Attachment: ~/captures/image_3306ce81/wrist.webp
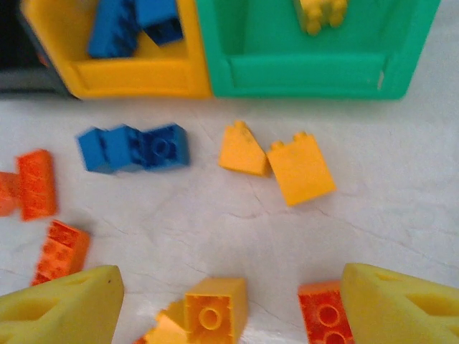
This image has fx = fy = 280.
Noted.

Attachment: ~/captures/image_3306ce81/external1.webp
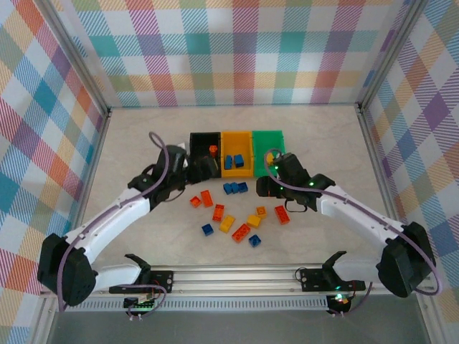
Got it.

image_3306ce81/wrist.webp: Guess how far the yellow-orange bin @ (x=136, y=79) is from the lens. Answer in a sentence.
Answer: It's 20.5 cm away.
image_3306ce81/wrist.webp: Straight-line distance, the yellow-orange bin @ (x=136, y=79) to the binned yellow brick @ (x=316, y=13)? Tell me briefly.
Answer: ~13.1 cm
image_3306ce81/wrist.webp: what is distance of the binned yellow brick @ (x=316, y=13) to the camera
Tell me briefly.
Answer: About 18.3 cm.
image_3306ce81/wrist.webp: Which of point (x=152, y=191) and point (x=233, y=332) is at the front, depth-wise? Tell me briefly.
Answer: Point (x=233, y=332), it seems.
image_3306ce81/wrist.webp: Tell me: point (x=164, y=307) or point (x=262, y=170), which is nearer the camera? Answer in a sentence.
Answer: Point (x=262, y=170) is closer.
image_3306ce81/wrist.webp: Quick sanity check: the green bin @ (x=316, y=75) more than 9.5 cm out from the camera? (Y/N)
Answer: Y
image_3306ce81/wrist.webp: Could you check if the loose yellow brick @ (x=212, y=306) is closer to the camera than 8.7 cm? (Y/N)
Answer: N
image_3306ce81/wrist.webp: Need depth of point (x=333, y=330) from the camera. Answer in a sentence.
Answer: It's 17.2 cm away.
